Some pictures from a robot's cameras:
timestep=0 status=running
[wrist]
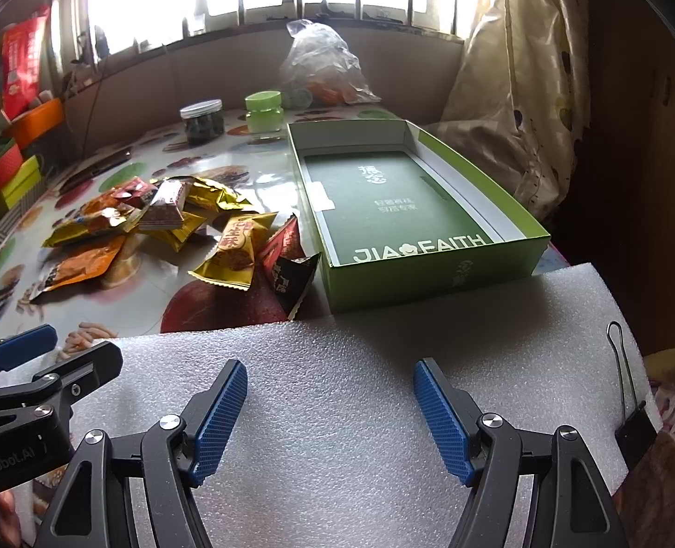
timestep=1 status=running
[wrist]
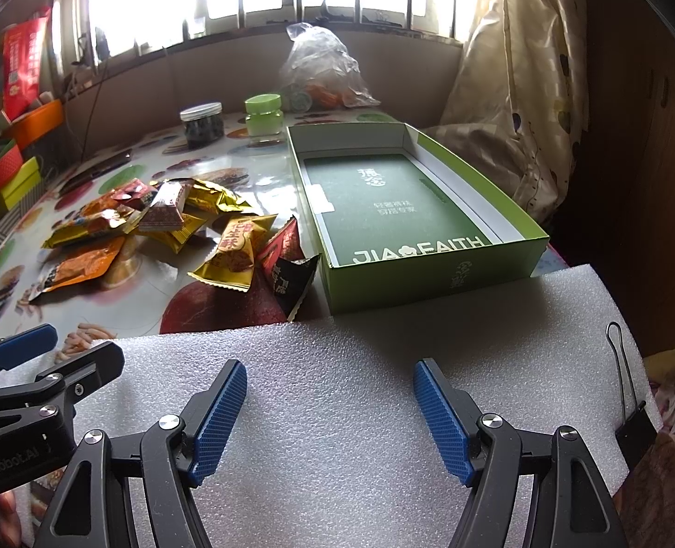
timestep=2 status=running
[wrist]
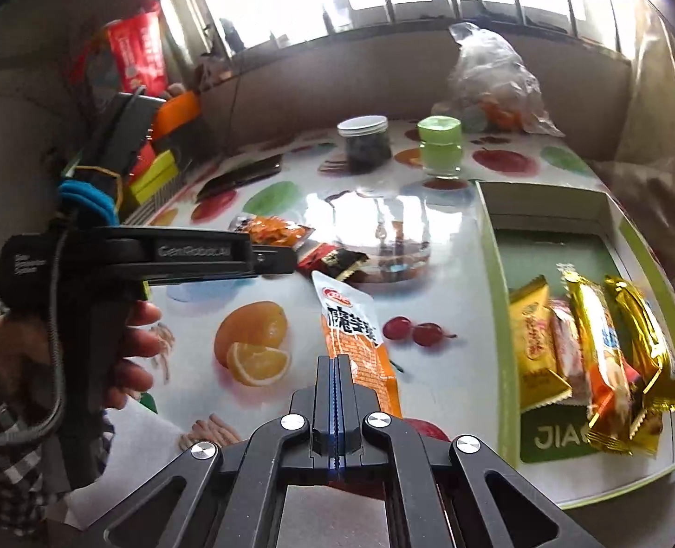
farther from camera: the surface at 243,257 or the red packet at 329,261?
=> the red packet at 329,261
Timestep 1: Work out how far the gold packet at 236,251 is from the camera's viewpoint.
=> approximately 6.4 in
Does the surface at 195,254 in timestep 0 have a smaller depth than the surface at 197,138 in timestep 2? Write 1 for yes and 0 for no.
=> 1
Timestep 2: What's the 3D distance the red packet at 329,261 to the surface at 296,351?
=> approximately 3.1 in
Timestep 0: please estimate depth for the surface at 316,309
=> approximately 5.9 in
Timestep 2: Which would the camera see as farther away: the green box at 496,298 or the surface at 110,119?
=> the green box at 496,298
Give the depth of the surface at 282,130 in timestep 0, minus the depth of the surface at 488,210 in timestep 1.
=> 7.3 in
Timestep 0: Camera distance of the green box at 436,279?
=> approximately 5.7 in
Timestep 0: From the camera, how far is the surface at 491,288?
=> approximately 6.1 in
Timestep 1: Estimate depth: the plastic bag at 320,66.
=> approximately 17.5 in
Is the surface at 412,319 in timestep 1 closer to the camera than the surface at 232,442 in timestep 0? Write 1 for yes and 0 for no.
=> 0
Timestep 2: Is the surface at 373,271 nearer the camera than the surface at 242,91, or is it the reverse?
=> the surface at 373,271
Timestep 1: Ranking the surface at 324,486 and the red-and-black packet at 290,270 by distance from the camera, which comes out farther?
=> the red-and-black packet at 290,270
